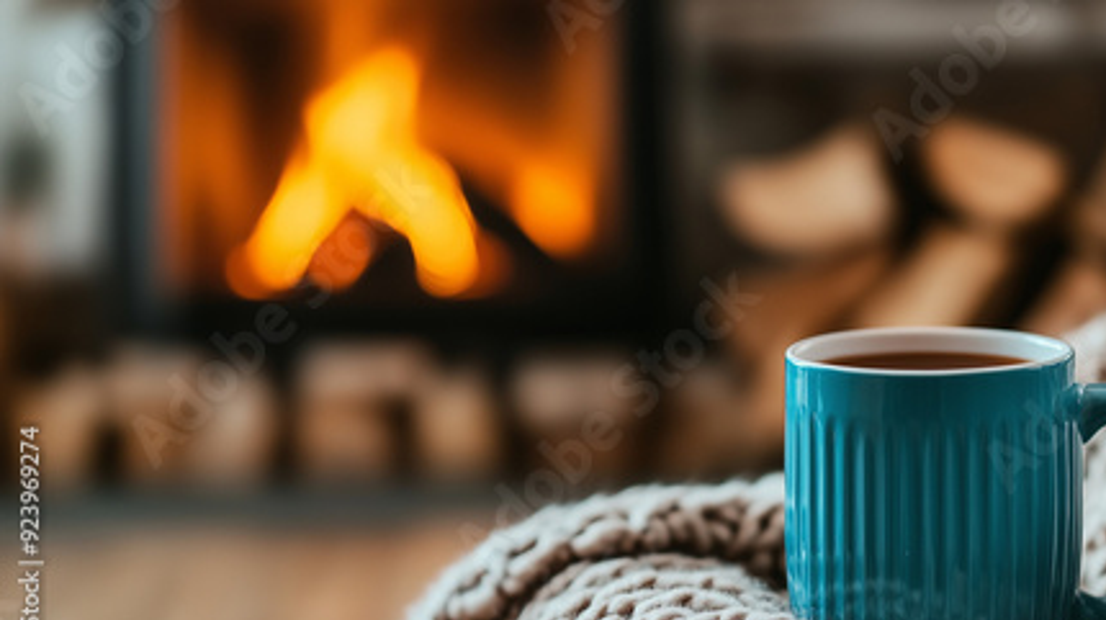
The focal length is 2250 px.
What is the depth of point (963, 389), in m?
0.656
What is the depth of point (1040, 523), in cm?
66.0
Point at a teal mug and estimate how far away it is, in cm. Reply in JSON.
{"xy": [960, 484], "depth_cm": 65.6}
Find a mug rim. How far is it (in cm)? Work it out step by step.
Position in the image: (929, 343)
Opposite edges: (788, 348), (1071, 348)
Apparent size = 1071 − 788 = 283 px
True size ≈ 8.7 cm
Distance = focal length × true size ÷ apparent size = 2250 × 8.7 ÷ 283 = 69.2 cm
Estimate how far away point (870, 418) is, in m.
0.661
